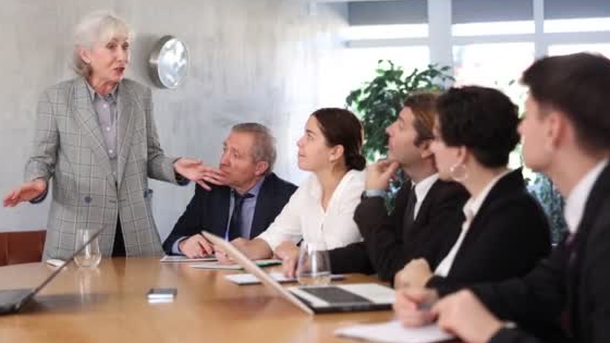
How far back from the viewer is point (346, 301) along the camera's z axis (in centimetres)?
237

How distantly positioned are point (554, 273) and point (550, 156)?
271 mm

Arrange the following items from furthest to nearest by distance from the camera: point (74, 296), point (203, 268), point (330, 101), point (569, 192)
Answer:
point (330, 101), point (203, 268), point (74, 296), point (569, 192)

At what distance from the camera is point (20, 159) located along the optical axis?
15.5 feet

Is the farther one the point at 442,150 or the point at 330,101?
the point at 330,101

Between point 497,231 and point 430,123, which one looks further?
point 430,123

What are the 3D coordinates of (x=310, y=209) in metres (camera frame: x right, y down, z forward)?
(0.02, 0.15, 3.74)

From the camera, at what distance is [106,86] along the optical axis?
166 inches

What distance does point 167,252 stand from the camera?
13.7ft

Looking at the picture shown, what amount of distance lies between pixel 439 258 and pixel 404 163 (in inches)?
21.9

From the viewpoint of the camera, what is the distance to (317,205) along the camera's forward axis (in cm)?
372

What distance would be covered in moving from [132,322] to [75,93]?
206 cm

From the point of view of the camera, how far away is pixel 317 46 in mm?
9303

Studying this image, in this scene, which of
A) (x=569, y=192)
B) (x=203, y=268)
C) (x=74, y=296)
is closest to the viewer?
(x=569, y=192)

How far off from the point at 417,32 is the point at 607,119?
888cm

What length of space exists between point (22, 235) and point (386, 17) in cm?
684

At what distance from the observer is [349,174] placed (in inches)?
144

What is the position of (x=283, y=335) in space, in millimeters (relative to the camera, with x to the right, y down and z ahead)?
(-46, 353, 2067)

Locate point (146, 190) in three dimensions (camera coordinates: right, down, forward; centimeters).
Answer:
(-71, 8, 432)

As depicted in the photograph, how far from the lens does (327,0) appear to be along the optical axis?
8069 mm

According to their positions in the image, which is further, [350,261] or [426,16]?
[426,16]

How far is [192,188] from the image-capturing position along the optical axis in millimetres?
6628

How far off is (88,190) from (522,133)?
2.62 meters
